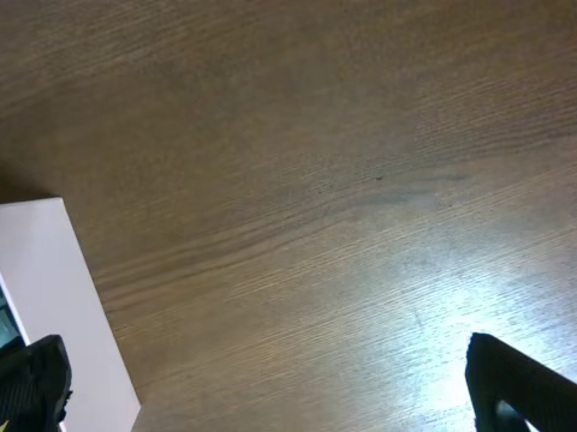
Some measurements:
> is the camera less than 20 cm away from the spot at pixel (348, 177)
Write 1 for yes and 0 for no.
0
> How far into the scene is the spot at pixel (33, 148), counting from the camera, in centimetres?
The depth is 28.3 cm.
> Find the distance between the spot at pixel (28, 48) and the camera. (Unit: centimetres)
Its depth is about 27.6 cm.
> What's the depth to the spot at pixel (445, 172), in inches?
12.9 in from the camera.
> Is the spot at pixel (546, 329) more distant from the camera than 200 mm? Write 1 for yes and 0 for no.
1
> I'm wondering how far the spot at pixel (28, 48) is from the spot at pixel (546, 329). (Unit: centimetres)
48.1 cm
